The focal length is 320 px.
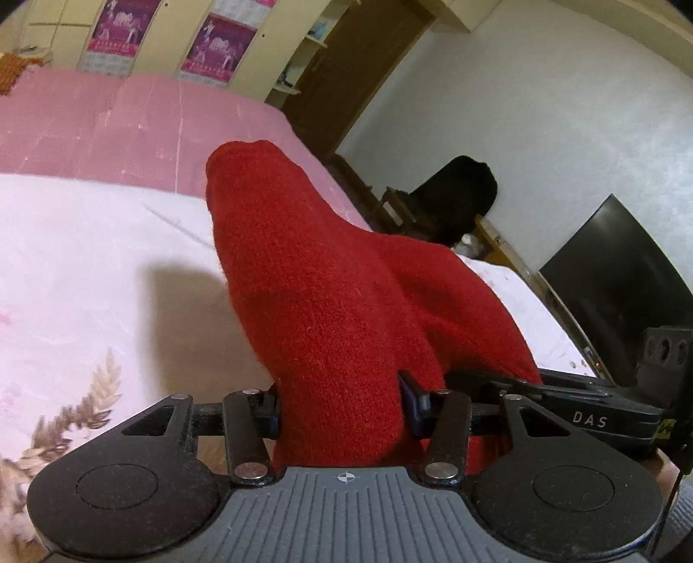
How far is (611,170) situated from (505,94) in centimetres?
104.3

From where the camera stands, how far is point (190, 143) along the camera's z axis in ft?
2.932

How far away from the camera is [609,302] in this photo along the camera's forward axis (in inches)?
53.40

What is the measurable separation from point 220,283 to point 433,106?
292.1 cm

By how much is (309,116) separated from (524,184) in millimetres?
2104

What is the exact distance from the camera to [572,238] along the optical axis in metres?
1.511

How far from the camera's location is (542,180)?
1827 mm

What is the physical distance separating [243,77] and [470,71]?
187.6 centimetres

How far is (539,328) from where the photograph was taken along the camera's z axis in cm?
71.6

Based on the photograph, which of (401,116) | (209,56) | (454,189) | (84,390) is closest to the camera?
(84,390)

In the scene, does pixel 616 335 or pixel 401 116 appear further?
pixel 401 116

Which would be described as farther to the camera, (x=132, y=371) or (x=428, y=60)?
(x=428, y=60)

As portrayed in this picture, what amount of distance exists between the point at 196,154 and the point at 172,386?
902 mm

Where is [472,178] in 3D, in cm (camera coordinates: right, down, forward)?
(93.9, -92.7, 217.1)

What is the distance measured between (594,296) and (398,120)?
7.781 feet

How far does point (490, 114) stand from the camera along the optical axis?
208.1cm

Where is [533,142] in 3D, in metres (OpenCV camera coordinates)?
(1.342, -1.145, 1.840)

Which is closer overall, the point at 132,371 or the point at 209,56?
the point at 132,371

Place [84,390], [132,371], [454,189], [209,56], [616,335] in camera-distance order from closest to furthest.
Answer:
1. [84,390]
2. [132,371]
3. [616,335]
4. [209,56]
5. [454,189]

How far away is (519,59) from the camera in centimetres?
179.4

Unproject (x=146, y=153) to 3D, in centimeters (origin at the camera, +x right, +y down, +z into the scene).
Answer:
(-57.6, -43.1, 73.8)

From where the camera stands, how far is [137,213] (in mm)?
304

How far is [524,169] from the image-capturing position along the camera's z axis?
1927mm
